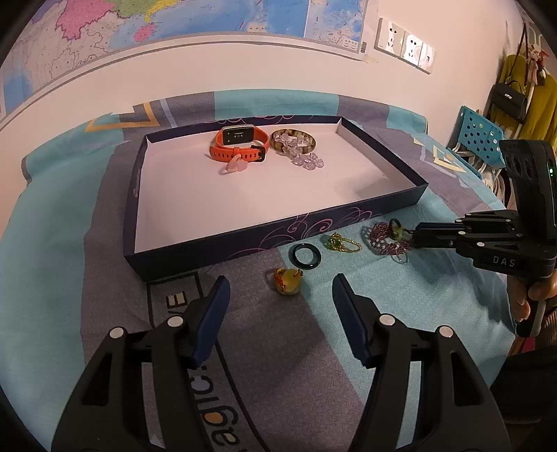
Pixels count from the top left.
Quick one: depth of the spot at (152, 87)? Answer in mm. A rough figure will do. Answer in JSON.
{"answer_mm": 255}
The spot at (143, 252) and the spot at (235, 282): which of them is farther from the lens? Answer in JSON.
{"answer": "spot at (235, 282)"}
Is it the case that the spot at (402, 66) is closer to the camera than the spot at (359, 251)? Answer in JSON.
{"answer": false}
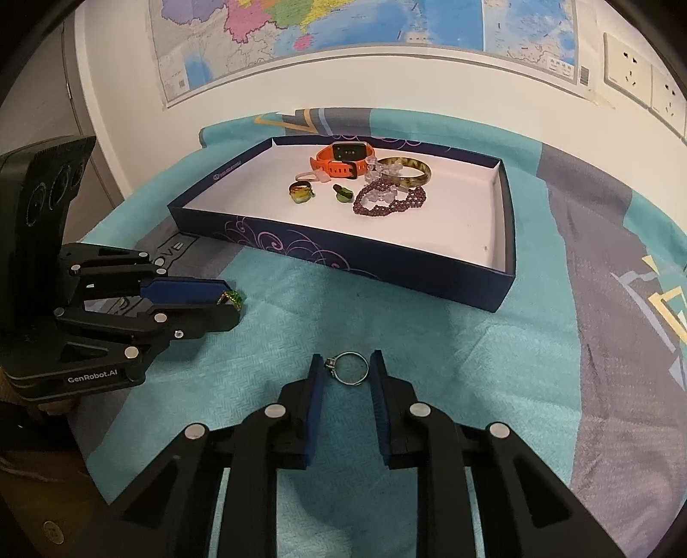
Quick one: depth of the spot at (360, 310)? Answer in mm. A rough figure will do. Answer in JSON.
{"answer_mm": 150}
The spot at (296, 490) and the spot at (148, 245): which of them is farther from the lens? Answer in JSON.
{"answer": "spot at (148, 245)"}
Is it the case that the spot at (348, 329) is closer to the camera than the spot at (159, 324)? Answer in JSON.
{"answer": false}
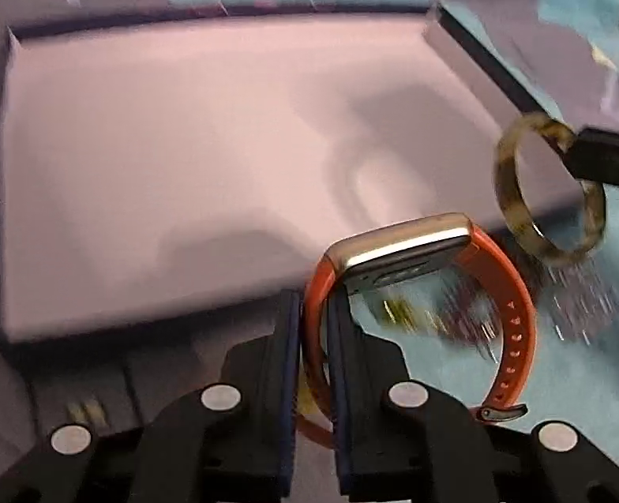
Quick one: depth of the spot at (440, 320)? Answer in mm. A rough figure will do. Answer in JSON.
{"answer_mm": 204}
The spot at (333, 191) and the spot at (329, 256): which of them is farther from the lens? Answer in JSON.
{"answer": "spot at (333, 191)"}
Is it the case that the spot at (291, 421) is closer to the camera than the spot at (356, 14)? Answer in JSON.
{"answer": true}
